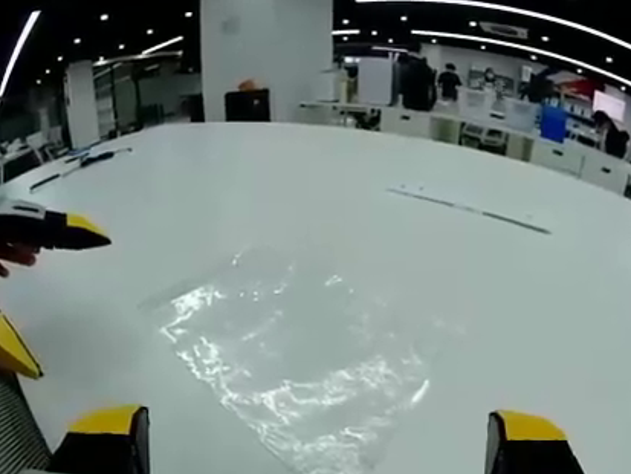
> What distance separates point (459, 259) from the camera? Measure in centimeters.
36.2
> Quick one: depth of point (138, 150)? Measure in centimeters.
103.5
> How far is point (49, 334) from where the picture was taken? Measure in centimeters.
23.1
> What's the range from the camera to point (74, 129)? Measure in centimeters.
454.0
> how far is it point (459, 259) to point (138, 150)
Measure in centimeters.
112.1
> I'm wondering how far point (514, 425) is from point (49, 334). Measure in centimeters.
36.6
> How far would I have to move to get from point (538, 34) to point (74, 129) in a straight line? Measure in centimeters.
883.9
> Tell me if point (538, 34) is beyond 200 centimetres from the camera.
Yes.
